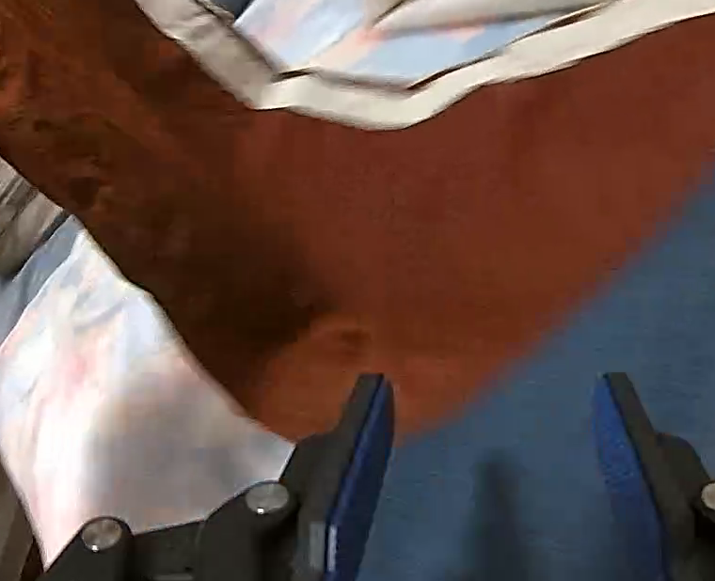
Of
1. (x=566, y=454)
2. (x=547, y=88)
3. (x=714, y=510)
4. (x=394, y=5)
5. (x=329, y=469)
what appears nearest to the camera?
(x=714, y=510)

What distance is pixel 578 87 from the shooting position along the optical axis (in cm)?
23.7

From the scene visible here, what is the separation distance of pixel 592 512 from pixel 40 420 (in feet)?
1.446

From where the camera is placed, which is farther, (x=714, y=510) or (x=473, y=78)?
(x=473, y=78)

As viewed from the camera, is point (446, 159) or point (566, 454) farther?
point (446, 159)

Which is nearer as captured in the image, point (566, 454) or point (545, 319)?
point (566, 454)

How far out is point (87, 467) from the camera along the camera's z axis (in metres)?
0.336

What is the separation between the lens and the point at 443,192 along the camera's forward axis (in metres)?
0.252

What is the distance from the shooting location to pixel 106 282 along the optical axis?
0.473 m

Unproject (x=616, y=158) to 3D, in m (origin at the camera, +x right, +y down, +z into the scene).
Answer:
(0.100, -0.052, 0.205)

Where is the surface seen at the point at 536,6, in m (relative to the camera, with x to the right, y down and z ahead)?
(0.103, -0.173, 0.307)

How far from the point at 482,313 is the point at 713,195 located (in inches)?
3.69

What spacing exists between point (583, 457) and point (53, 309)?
538 mm

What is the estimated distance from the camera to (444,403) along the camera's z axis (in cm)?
19.6

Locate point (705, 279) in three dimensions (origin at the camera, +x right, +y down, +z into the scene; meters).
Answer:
(0.110, -0.002, 0.161)

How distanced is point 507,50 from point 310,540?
27.2cm

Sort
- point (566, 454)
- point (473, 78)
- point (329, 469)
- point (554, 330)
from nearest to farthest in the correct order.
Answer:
point (329, 469) → point (566, 454) → point (554, 330) → point (473, 78)

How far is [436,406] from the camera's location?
0.197 metres

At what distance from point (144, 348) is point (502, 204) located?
26.3 cm

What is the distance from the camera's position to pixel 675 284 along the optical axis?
0.545 feet

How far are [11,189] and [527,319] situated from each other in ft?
2.445

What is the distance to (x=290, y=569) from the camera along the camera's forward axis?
75mm

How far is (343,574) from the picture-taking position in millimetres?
77
